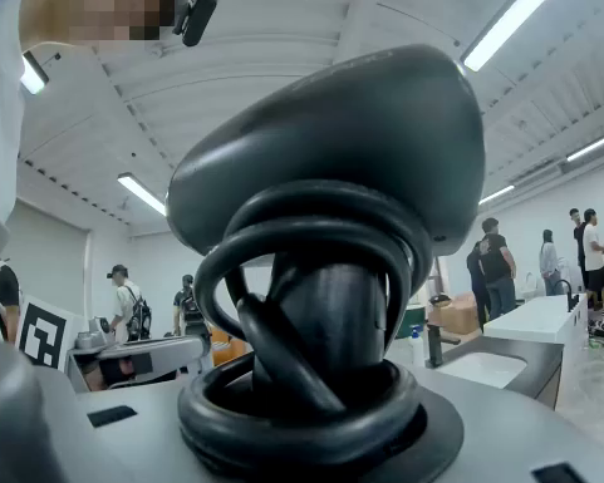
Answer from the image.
From this vantage point, how far off is pixel column 480, row 329? Answer: Looks like 2.20 m.
I need the actual distance from pixel column 226, row 147 to pixel column 158, row 187, not the on-screen one. Answer: Estimated: 3.30 m.
How far into the scene is pixel column 479, row 359, counting from the camera? Answer: 0.53 m or so.
Compute the norm of the vector from pixel column 479, row 359 to pixel column 415, row 307. Answer: I get 3.05 m.
Estimate depth: pixel column 163, row 182. Answer: That's 2.44 m.
What depth would a depth sensor at the camera report for pixel column 226, row 147? Answer: The camera is 0.09 m from pixel column 226, row 147.
i need the depth for pixel column 158, row 187 Answer: Roughly 2.51 m.
